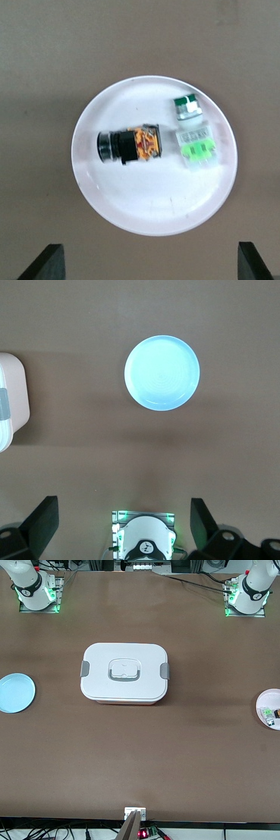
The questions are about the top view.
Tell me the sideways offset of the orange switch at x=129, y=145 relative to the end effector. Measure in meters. Best guess: 0.035 m left.
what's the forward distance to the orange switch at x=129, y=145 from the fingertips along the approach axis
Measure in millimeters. It's 152 mm.
